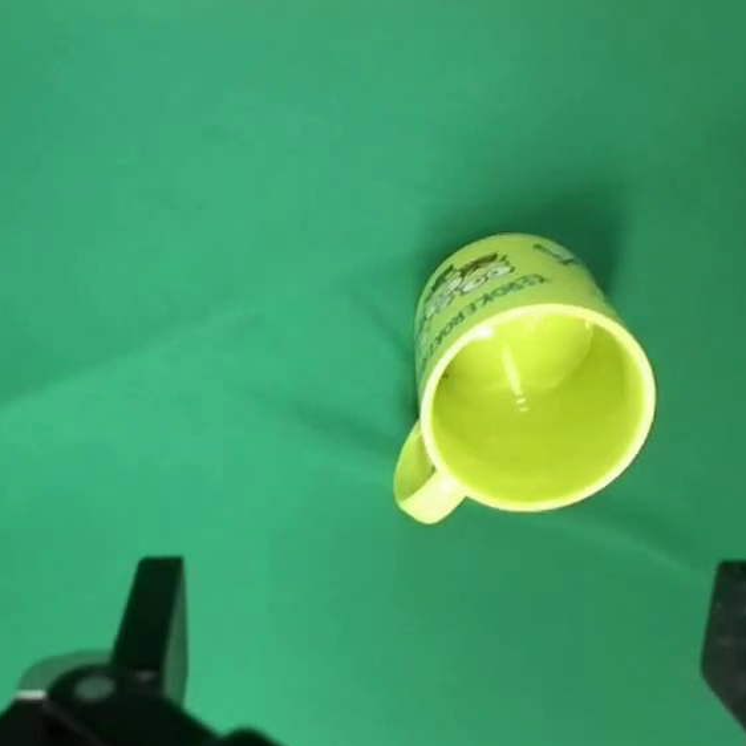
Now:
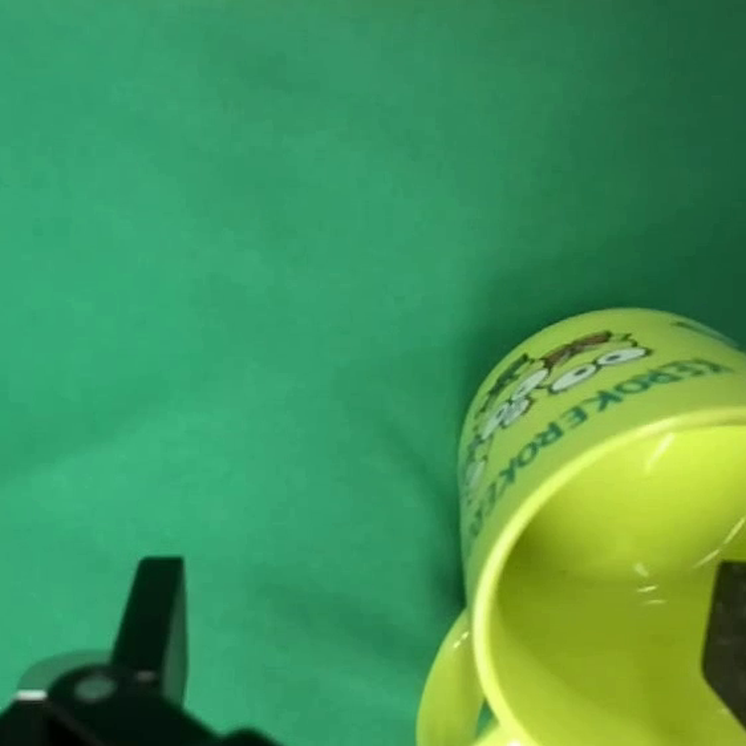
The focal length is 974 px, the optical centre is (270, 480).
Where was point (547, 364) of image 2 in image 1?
[462, 273]
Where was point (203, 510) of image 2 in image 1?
[258, 364]
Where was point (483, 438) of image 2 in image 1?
[427, 317]
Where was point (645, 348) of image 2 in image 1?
[511, 266]
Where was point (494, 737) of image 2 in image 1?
[435, 477]
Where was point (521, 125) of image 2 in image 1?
[447, 127]
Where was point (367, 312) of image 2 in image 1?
[358, 240]
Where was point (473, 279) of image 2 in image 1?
[421, 218]
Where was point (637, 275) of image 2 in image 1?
[518, 214]
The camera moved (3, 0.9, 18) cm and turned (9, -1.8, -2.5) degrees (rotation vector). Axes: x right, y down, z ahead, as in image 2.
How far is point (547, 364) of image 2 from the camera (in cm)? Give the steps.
Match in image 1: (462, 273)
Lens distortion: small
With the camera's turn undone = (462, 273) rotated by (-9, 1.8, 2.5) degrees = (495, 437)
Disparity in y = 437 - 364 = 73 px
Pixels from centre = 437 - 480 = -43 px
Depth = (focal length × move down - pixels from centre × move ahead) / disparity = (974 × 0.9 - (-43) × 18) / 73 = (876.6 - (-774)) / 73 = 1650.6 / 73 = 22.6 cm
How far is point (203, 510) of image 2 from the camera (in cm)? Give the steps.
Match in image 1: (258, 364)
Lens distortion: small
With the camera's turn undone = (258, 364) rotated by (-9, 1.8, 2.5) degrees = (290, 518)
Disparity in x = 290 - 203 = 87 px
Pixels from centre = 290 - 270 = 20 px
Depth = (focal length × move right - pixels from centre × move ahead) / disparity = (974 × 3 - 20 × 18) / 87 = (2922 - 360) / 87 = 2562 / 87 = 29.4 cm
